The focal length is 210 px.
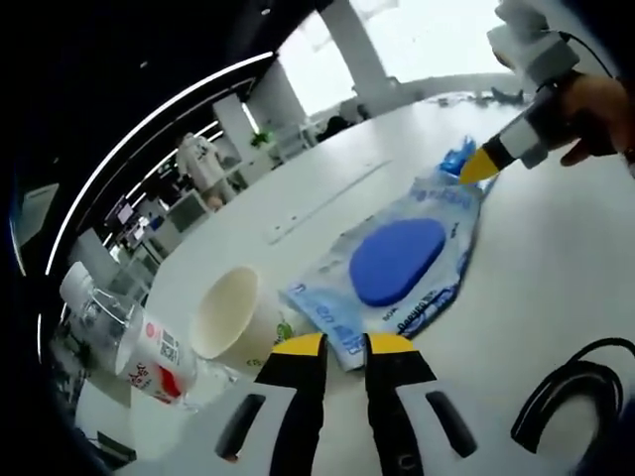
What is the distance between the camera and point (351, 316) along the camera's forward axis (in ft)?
0.528

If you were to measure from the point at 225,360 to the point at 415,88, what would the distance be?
2777mm

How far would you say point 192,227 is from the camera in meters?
1.723

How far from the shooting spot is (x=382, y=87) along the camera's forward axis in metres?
1.161

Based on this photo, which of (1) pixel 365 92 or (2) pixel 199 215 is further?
(2) pixel 199 215

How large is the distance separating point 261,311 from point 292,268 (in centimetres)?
15.0

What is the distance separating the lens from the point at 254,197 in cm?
64.2

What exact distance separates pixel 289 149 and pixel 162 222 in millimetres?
3348

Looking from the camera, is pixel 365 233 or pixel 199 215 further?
pixel 199 215

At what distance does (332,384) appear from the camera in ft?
0.430

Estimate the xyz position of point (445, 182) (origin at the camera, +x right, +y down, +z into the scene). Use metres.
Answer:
(0.125, -0.072, 0.217)

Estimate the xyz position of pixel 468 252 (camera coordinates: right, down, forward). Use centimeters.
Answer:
(12.0, 0.7, 16.8)

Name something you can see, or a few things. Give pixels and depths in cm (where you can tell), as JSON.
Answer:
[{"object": "blue tissue packet", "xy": [459, 159], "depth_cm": 23.8}, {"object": "black cable", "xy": [565, 387]}, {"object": "red-labelled container", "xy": [159, 358]}, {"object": "clear bottle", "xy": [95, 298]}, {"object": "white table", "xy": [556, 268]}, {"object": "paper cup", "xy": [228, 312], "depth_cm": 12.8}]

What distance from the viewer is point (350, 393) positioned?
0.121m

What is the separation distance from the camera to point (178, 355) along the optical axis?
0.327 ft

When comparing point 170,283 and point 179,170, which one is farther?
point 179,170

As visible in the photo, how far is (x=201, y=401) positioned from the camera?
14.4 cm

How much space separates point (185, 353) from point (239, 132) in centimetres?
562.8
